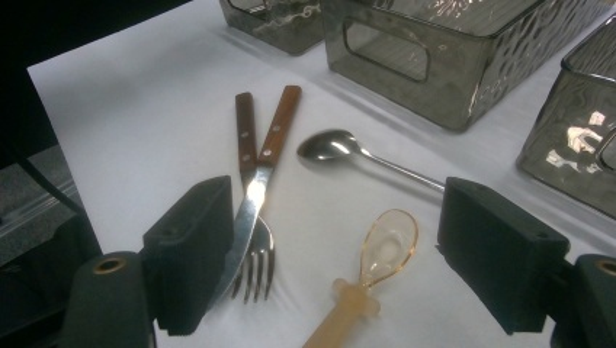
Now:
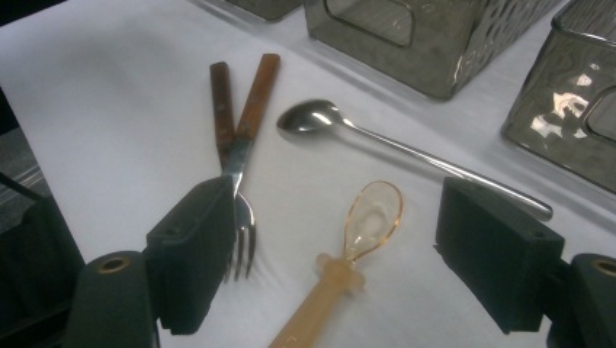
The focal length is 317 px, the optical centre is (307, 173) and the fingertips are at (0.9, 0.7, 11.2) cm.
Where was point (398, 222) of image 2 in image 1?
[413, 250]
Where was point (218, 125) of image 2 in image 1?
[242, 151]
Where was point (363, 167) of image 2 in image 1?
[380, 195]
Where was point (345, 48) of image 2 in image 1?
[363, 81]
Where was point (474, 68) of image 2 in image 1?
[488, 102]
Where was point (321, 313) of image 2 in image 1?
[337, 337]
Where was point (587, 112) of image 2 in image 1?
[601, 147]
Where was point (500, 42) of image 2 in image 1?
[514, 78]
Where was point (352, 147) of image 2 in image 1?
[369, 176]
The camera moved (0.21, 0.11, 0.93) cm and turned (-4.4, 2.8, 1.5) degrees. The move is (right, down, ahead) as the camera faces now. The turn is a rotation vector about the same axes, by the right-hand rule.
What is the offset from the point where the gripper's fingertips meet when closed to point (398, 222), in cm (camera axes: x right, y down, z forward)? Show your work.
In image 1: (413, 250)
Lens distortion: small
With the camera's turn undone = (413, 250) rotated by (4.4, -2.8, -1.5) degrees = (396, 221)
Parallax in x = 396 − 398 = -2 px, too small to triangulate
Depth by eye ≈ 18.0 cm
Right of the camera = (x − centre x) × depth ÷ focal length = (398 − 307) × 18.0 ÷ 317 = 5.2 cm
Down from the camera = (y − centre y) × depth ÷ focal length = (222 − 173) × 18.0 ÷ 317 = 2.8 cm
Offset = (right, down, depth) − fingertips = (5.2, 2.8, 18.0) − (0.9, 0.7, 11.2) = (4.3, 2.1, 6.8) cm
Is that point where the fingertips would close? no
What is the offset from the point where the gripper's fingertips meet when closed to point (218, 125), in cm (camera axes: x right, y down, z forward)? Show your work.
In image 1: (242, 151)
Lens distortion: small
With the camera's turn undone = (242, 151) rotated by (4.4, -2.8, -1.5) degrees = (224, 128)
Parallax in x = 224 − 218 = 6 px, too small to triangulate
Depth by eye ≈ 23.1 cm
Right of the camera = (x − centre x) × depth ÷ focal length = (218 − 307) × 23.1 ÷ 317 = -6.5 cm
Down from the camera = (y − centre y) × depth ÷ focal length = (125 − 173) × 23.1 ÷ 317 = -3.5 cm
Offset = (right, down, depth) − fingertips = (-6.5, -3.5, 23.1) − (0.9, 0.7, 11.2) = (-7.4, -4.2, 11.9) cm
Is that point where the fingertips would close? no
